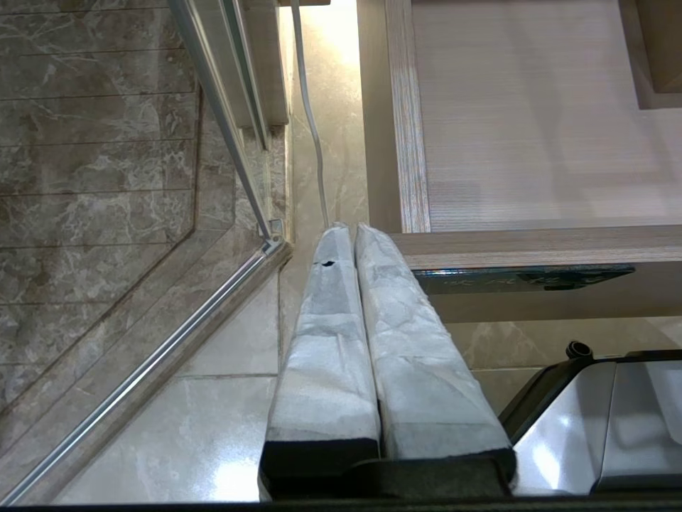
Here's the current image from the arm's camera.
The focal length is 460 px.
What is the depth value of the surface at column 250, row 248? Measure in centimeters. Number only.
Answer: 51.5
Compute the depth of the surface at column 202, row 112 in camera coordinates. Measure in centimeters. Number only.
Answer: 57.9
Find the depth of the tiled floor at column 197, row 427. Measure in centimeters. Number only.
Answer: 48.7
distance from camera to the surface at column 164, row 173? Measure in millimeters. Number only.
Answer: 551
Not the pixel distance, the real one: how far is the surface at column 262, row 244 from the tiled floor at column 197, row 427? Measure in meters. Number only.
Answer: 0.211
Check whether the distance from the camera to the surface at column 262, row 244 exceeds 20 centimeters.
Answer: yes
